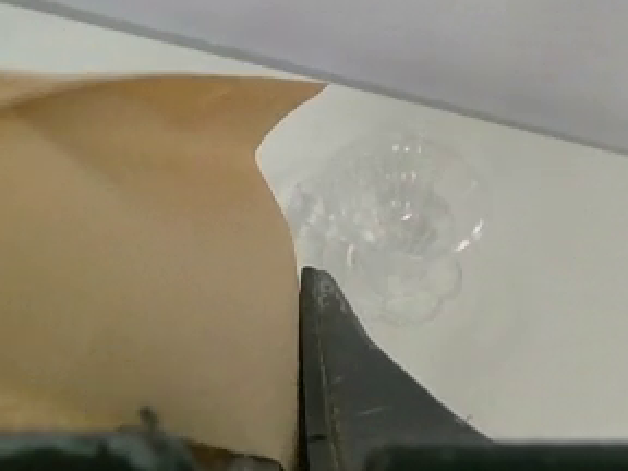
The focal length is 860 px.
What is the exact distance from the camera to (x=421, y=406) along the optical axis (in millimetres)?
88

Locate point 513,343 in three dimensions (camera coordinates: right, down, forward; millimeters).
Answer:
(129, 70, 559)

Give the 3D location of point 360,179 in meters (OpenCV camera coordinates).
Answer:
(0.035, -0.042, 0.647)

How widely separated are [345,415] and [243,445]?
12mm

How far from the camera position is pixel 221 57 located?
29.15 inches

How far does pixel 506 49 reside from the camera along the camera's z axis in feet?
2.176

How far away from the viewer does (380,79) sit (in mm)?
729

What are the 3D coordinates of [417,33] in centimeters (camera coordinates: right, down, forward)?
(8.3, -16.3, 68.3)

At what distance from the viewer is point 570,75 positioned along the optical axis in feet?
2.173

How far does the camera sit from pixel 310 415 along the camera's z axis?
8.6 cm

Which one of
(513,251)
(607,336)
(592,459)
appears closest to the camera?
(592,459)

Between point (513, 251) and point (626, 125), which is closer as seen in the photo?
point (513, 251)

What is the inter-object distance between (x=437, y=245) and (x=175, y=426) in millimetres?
536

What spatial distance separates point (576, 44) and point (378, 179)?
0.596 ft

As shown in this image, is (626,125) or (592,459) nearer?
(592,459)

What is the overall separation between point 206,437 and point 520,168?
61.0 cm

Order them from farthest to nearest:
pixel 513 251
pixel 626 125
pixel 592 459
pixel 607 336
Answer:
pixel 626 125 > pixel 513 251 > pixel 607 336 > pixel 592 459

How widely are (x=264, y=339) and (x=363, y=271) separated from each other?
0.488 metres

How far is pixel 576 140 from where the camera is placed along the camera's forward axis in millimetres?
698

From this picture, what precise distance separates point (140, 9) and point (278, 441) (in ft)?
2.422

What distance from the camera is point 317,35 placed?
718 millimetres

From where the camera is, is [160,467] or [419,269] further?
[419,269]

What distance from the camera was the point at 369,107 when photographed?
2.302 ft
